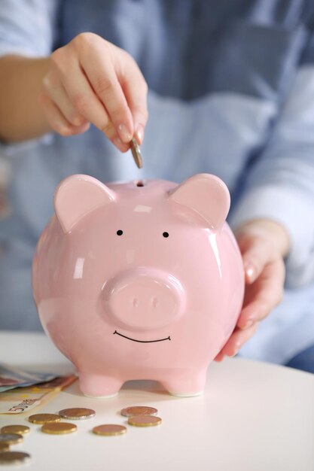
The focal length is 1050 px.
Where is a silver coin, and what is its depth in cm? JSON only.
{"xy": [136, 153], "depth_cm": 75.9}
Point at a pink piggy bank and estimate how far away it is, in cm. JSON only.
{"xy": [139, 281], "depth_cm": 70.2}
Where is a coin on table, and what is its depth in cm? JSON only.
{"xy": [138, 411], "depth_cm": 71.2}
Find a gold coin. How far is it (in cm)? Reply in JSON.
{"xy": [77, 413], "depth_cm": 70.0}
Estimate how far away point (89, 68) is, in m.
0.759
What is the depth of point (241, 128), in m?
1.134
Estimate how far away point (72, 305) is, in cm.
71.9
